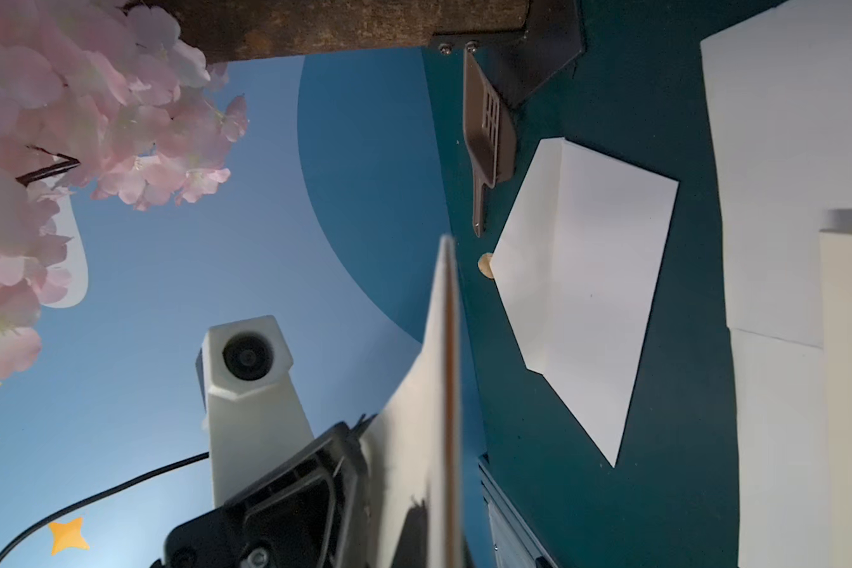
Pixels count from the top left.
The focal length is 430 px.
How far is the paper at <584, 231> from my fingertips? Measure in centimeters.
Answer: 26.5 cm
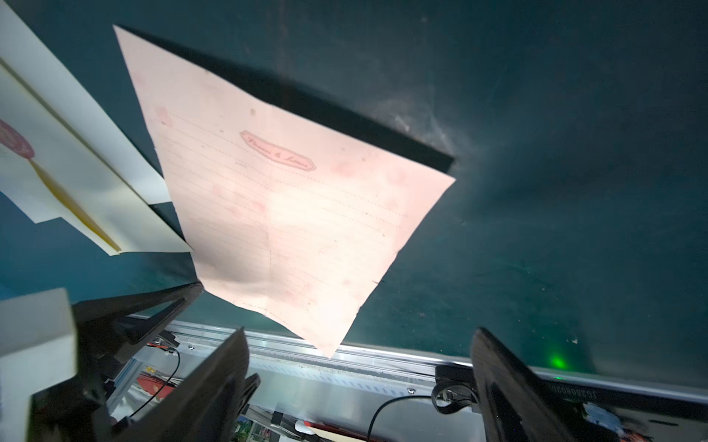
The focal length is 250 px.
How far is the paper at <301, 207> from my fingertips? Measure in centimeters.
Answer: 7.1 cm
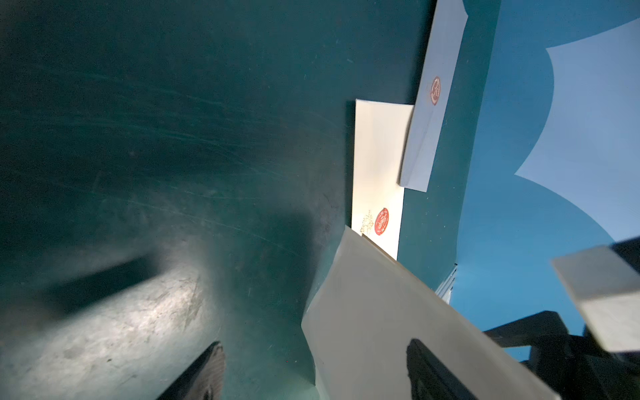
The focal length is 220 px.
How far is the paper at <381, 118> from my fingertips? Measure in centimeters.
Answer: 18.6 cm
